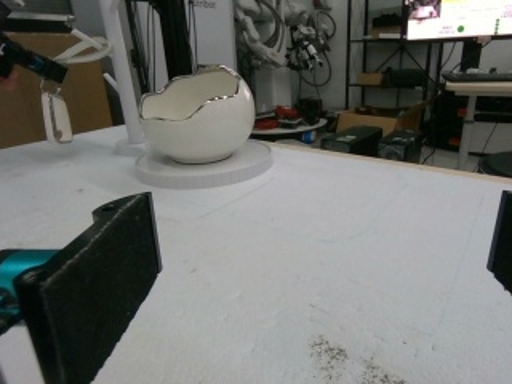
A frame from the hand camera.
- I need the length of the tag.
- 0.064 metres.
